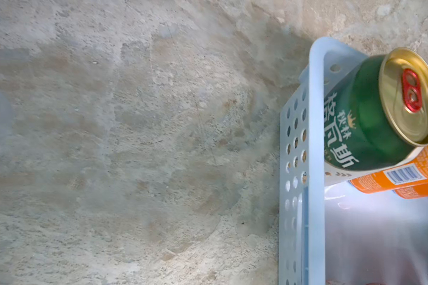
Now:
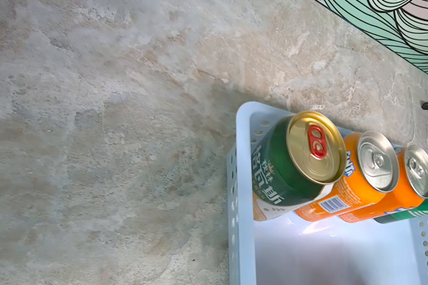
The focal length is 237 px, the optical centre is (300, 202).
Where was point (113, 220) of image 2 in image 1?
[162, 171]
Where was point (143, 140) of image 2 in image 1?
[193, 83]
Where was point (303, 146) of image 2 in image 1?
[396, 93]
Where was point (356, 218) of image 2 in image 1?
[416, 194]
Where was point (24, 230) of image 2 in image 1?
[73, 174]
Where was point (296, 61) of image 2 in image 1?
[358, 3]
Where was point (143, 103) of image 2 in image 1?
[193, 39]
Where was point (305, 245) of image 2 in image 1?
[356, 219]
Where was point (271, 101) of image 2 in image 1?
hidden
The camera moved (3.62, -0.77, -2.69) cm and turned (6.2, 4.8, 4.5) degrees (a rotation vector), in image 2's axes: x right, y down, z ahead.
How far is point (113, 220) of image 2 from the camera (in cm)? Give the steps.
In image 1: (162, 171)
Lens distortion: small
Corrected for the turn = (162, 171) rotated by (-6.2, -4.8, -4.5) degrees = (134, 208)
Shift in x = 134 - 113 = 21 px
Pixels from centre = 134 - 300 = -166 px
Depth = (focal length * move right - pixels from centre * move ahead) / shift = (237 * 3.62 - (-166) * (-2.69)) / 21 = (857.94 - 446.54) / 21 = 411.4 / 21 = 19.6 cm
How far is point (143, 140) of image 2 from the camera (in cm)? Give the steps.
In image 1: (193, 83)
Lens distortion: small, but non-square pixels can throw off triangulation
Depth ≈ 21.8 cm
